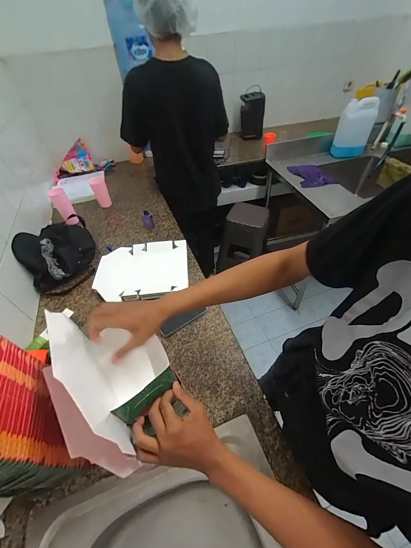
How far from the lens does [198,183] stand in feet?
5.436

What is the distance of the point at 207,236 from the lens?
2088 mm

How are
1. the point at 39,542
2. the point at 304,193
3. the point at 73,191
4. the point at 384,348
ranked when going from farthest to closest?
1. the point at 73,191
2. the point at 304,193
3. the point at 39,542
4. the point at 384,348

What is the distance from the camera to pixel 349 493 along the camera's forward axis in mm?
374

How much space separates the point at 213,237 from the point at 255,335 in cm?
94.1

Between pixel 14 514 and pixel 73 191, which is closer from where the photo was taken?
pixel 14 514

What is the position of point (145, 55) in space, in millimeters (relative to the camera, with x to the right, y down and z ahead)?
(-362, -1327, 1409)

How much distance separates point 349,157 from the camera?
1.538 metres

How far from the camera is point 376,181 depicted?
4.710 feet

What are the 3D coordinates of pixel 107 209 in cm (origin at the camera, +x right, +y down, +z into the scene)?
(-54.4, -35.8, 128.3)

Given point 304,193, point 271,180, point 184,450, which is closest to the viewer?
point 184,450

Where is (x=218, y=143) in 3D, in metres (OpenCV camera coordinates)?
(0.089, -0.921, 1.639)

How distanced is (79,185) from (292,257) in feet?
4.957

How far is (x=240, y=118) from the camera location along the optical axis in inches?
73.49

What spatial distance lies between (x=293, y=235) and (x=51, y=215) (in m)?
1.885

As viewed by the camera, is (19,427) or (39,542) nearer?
(19,427)

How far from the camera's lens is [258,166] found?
1.566 metres

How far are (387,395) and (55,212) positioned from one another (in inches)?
61.81

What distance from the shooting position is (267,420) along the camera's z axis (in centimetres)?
56.5

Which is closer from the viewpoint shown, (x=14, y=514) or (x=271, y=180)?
(x=14, y=514)

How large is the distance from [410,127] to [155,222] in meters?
1.630

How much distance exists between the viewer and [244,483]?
339 millimetres

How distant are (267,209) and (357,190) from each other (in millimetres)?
567
